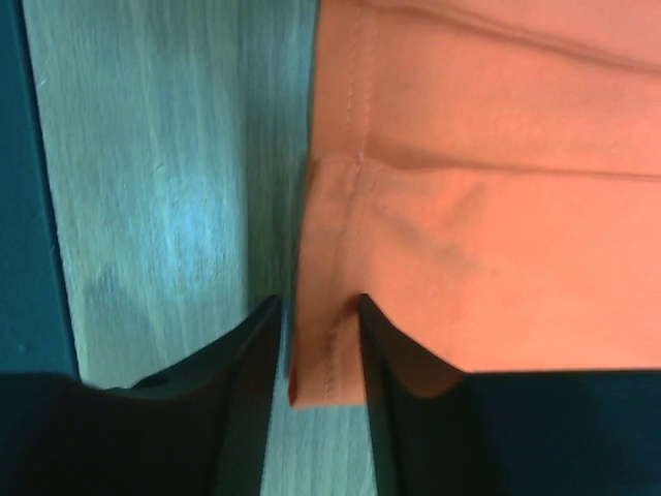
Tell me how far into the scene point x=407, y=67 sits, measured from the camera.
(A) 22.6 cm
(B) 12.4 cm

(B) 12.4 cm

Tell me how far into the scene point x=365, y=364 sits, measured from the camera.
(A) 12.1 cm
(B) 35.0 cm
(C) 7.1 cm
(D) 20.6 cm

(A) 12.1 cm

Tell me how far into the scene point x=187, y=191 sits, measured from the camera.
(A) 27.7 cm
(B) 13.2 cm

(B) 13.2 cm

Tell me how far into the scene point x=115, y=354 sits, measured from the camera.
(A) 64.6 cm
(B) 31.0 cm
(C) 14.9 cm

(C) 14.9 cm

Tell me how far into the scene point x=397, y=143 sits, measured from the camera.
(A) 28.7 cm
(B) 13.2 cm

(B) 13.2 cm

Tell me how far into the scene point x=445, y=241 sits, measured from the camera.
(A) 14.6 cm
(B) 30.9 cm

(A) 14.6 cm

